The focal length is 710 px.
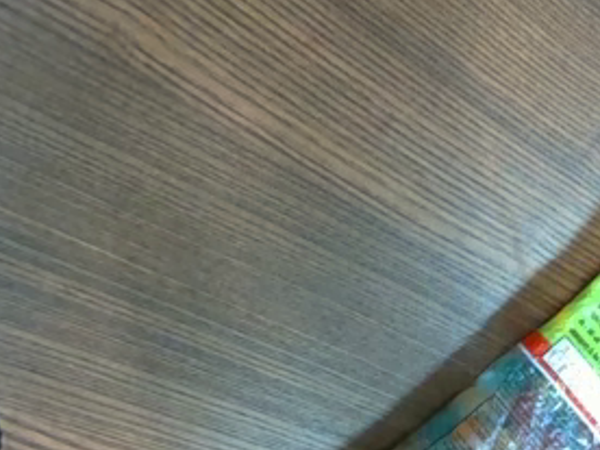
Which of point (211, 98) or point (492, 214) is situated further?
point (492, 214)

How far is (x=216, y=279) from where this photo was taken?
0.796 ft

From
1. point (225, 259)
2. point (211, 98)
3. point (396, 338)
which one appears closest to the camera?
point (211, 98)

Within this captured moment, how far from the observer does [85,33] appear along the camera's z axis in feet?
0.677

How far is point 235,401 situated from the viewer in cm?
26.1

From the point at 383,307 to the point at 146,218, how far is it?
0.091 meters

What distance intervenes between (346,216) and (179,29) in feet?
0.273

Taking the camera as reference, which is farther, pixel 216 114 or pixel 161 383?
pixel 161 383

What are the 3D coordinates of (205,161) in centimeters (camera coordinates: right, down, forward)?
(-3.0, -2.0, 22.7)

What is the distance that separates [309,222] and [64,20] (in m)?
0.099

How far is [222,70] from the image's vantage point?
0.218 metres

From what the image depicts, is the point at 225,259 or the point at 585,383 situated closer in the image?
the point at 225,259

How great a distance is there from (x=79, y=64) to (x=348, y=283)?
0.116 m

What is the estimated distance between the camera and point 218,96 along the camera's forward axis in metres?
0.220

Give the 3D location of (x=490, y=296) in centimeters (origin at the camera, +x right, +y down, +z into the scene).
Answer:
(7.3, 2.7, 26.8)

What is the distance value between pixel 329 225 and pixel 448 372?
8.2cm

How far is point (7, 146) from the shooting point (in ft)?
0.699

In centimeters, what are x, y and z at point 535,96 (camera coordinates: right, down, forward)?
(8.4, -4.5, 24.3)

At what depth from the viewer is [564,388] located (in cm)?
27.2

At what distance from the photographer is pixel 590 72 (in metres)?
0.244

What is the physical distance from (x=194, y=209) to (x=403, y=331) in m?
0.091

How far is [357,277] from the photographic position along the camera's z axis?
253 mm

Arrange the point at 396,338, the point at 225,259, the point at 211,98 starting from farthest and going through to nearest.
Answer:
1. the point at 396,338
2. the point at 225,259
3. the point at 211,98
